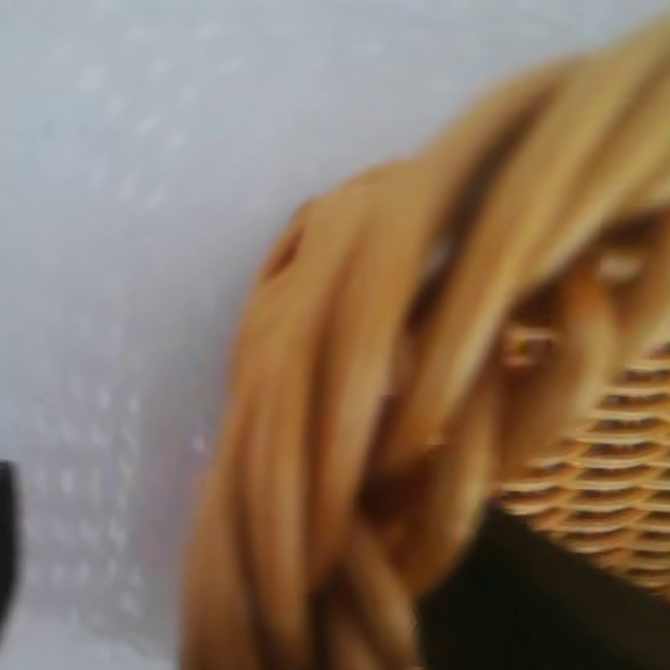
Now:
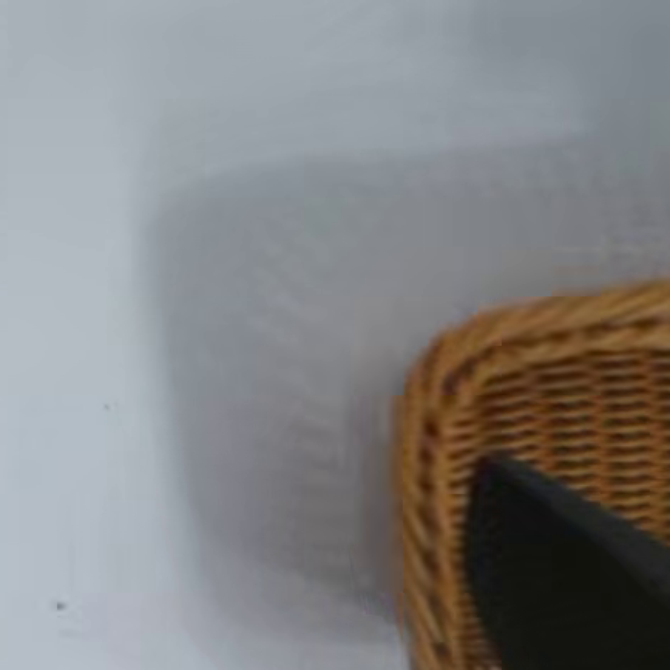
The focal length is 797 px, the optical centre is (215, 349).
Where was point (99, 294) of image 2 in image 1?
out of view
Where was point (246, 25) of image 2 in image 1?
out of view
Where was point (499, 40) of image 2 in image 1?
out of view
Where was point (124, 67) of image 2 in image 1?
out of view
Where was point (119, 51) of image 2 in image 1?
out of view
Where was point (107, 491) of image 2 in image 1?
out of view
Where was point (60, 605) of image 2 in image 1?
out of view
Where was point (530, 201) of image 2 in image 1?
out of view
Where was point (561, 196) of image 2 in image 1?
out of view
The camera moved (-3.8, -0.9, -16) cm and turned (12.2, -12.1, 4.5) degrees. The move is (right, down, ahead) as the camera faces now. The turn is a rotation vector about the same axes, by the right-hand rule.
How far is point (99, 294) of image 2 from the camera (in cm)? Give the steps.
Match in image 1: out of view, so can't triangulate
Depth ≈ 28.1 cm
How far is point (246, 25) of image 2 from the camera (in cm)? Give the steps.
Match in image 1: out of view, so can't triangulate
Depth ≈ 26.9 cm
